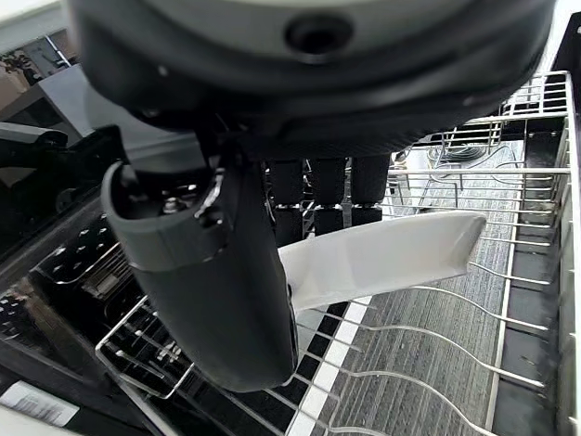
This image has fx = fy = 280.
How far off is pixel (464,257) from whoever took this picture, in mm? It's 128 mm away.
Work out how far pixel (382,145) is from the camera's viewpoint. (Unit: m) Depth: 0.068 m.
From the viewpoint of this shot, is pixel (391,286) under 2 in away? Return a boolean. false
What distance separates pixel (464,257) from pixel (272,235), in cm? 10.1 cm
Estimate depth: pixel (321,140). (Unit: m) 0.062 m.
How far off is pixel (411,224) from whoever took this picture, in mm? Around 118 mm.
